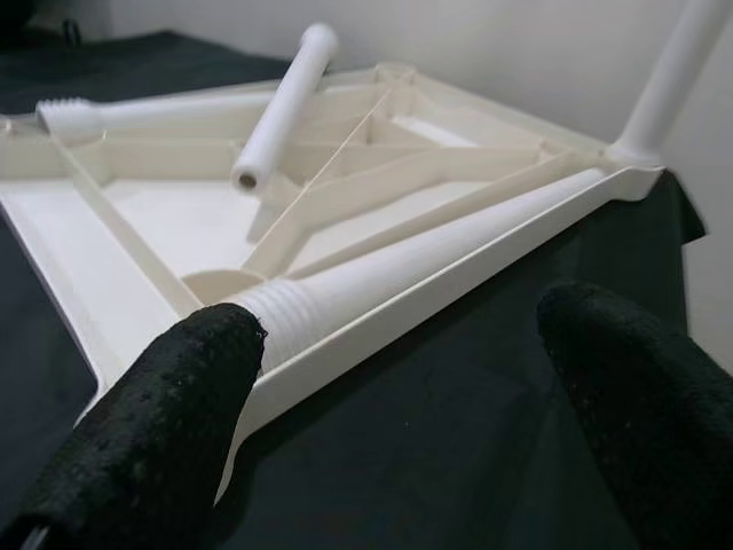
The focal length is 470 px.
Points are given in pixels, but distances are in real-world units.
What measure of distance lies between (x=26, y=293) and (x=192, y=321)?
0.232 metres

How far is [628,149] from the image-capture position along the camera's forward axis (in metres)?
0.437

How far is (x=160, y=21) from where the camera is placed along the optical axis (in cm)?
83.8

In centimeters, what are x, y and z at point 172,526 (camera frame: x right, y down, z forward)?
(-2.6, 3.3, 6.1)

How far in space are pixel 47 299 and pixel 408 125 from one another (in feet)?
1.350

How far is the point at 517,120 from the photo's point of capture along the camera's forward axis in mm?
517

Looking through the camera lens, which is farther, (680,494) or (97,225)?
(97,225)

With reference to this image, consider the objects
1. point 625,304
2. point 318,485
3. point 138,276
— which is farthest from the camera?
point 138,276

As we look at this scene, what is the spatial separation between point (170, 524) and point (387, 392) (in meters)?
0.181

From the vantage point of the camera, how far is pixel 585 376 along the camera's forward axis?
0.083 metres

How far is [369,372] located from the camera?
0.243 metres

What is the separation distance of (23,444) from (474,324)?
22.9cm

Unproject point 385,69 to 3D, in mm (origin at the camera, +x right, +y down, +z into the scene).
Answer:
(24, -269, 616)

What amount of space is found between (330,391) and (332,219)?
144mm

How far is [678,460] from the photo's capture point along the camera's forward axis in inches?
2.41

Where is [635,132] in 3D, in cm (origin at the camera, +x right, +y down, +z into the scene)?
(25.0, -13.0, 43.0)

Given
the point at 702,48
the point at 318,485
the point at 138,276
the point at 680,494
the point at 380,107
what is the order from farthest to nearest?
1. the point at 380,107
2. the point at 702,48
3. the point at 138,276
4. the point at 318,485
5. the point at 680,494

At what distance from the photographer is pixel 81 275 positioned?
0.816 feet

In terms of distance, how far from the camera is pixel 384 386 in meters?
0.238

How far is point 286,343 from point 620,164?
0.392m

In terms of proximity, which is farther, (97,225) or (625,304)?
(97,225)

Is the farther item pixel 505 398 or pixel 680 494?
pixel 505 398

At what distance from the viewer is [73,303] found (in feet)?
0.749
